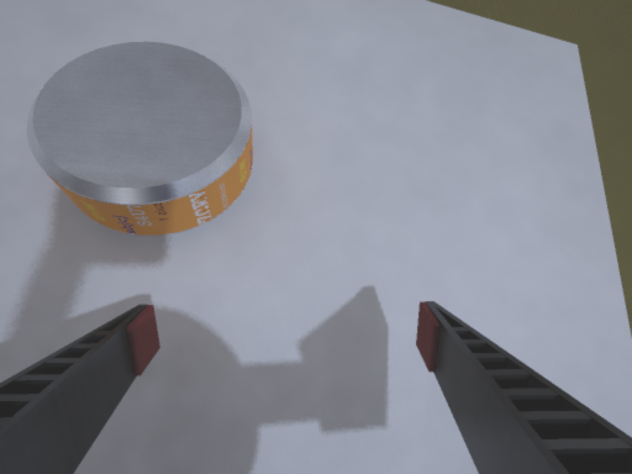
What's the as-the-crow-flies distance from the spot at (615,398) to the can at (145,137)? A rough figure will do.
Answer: 22 centimetres.
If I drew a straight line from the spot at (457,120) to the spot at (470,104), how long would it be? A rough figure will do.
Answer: 2 centimetres.
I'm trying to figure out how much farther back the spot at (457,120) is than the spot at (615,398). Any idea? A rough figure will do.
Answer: 6 centimetres.
